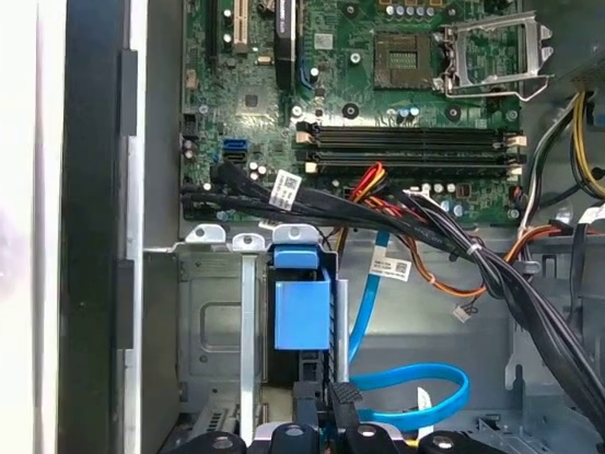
Input: Give the depth of the spot at pixel 286,15 relative to the camera.
1. 14.5cm
2. 69.5cm
3. 41.2cm
4. 24.4cm
Output: 4
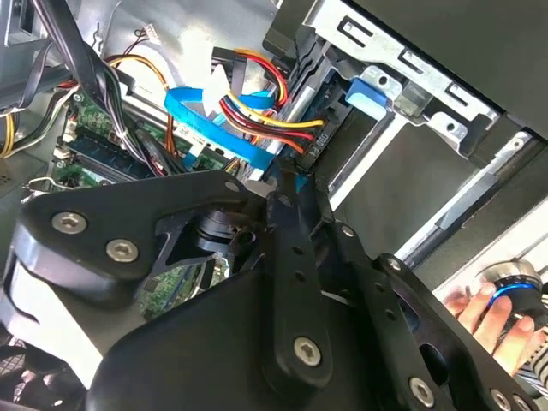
Input: Give the depth of the spot at pixel 110,324 relative to the camera.
1. 11.6cm
2. 6.5cm
Output: 2
